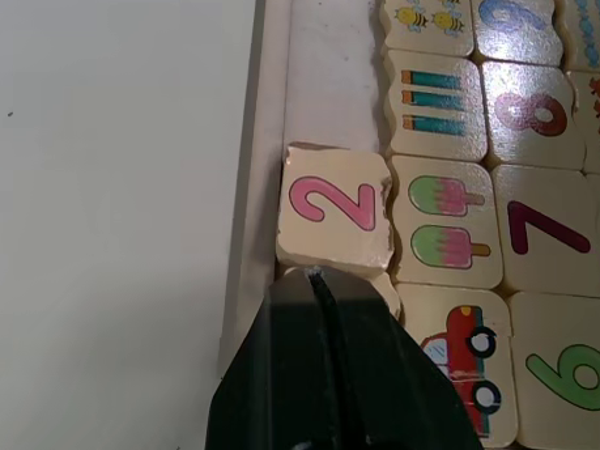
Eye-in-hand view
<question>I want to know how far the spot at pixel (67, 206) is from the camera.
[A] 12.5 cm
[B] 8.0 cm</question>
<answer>A</answer>
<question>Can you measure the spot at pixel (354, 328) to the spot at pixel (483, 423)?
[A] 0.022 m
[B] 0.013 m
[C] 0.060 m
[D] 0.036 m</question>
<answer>C</answer>
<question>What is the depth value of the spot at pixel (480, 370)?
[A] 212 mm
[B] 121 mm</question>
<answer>B</answer>
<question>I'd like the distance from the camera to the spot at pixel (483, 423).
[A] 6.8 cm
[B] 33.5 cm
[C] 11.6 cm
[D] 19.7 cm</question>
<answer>C</answer>
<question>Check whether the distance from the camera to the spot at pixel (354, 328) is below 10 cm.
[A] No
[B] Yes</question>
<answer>B</answer>
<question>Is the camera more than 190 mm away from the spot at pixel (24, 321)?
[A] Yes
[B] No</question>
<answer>B</answer>
